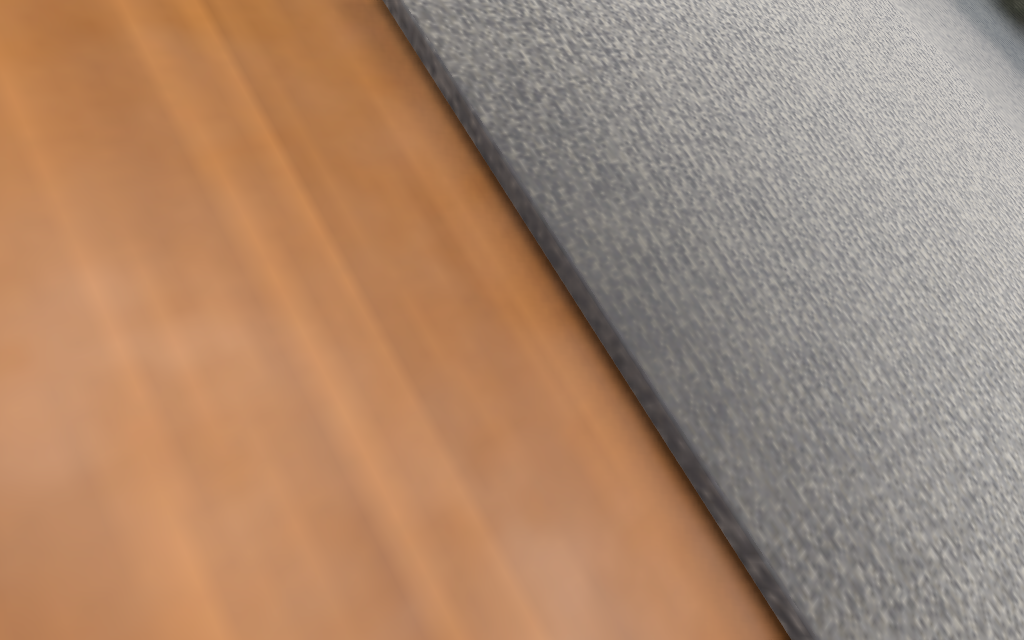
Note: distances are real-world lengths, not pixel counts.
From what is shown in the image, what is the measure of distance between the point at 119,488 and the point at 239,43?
0.659 feet

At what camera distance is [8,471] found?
134mm

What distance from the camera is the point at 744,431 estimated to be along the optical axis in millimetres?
213

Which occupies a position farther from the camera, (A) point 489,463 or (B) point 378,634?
(A) point 489,463

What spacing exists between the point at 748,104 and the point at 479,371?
0.959ft

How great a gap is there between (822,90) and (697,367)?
326 mm

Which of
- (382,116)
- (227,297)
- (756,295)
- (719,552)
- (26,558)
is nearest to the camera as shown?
(26,558)

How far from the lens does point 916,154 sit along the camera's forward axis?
0.405 meters

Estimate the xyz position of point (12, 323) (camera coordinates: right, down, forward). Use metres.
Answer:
(-0.160, 0.001, 0.147)

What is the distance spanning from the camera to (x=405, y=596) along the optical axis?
156 millimetres

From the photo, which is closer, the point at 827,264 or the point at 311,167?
the point at 311,167

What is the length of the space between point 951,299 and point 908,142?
0.557 feet

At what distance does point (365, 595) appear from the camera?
0.500 feet

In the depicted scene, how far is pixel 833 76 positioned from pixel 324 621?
0.534 meters

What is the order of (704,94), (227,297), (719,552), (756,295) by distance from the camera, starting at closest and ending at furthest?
(227,297), (719,552), (756,295), (704,94)

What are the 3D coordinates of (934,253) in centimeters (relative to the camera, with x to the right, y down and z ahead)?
(31.8, -5.0, 34.6)

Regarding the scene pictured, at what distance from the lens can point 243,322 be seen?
0.564 feet

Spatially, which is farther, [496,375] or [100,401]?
[496,375]

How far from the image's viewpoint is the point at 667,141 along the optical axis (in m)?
0.281

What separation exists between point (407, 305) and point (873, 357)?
10.58 inches

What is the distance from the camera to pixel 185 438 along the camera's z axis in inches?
5.97

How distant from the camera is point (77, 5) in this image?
0.650 ft

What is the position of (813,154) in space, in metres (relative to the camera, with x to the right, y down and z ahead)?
(0.223, -0.122, 0.340)
